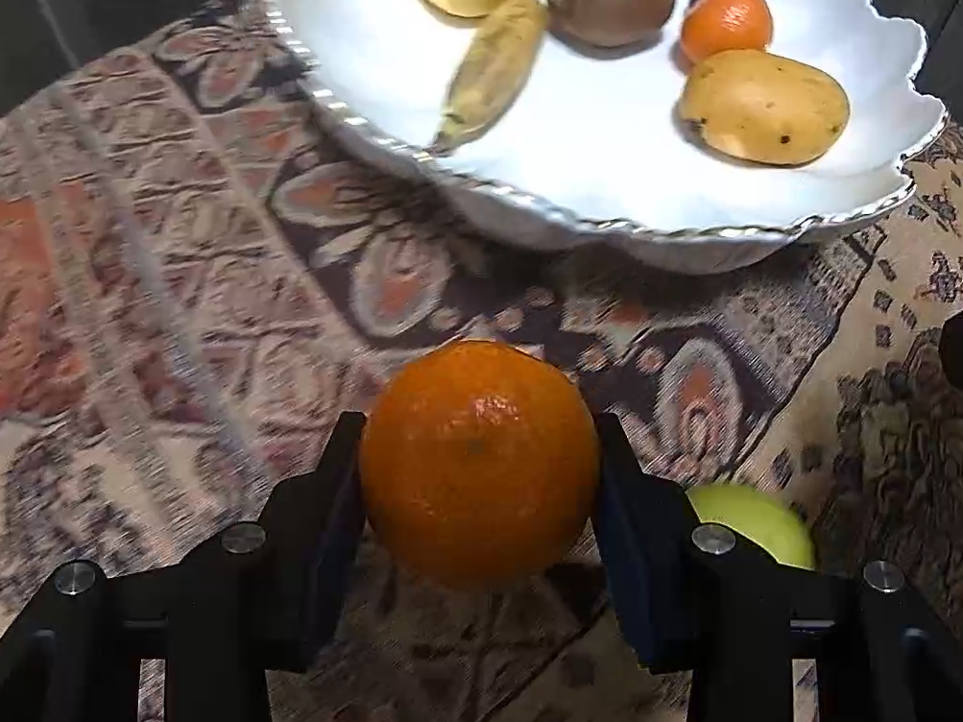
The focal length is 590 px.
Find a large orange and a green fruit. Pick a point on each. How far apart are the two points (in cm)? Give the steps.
Large orange: pixel (481, 455), depth ≈ 8.8 cm
Green fruit: pixel (748, 512), depth ≈ 12.5 cm
Gap in the image plane ≈ 7.2 cm
Depth gap = 12.5 − 8.8 = 3.7 cm
Total distance = √(gap in the image plane² + depth gap²) = √(7.2² + 3.7²) = 8.1 cm
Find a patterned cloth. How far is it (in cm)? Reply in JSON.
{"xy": [124, 321], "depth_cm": 19.6}
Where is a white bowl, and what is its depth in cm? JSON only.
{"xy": [588, 156], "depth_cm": 23.2}
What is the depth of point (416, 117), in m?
0.227
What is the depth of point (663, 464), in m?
0.171
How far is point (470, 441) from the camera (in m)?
0.089
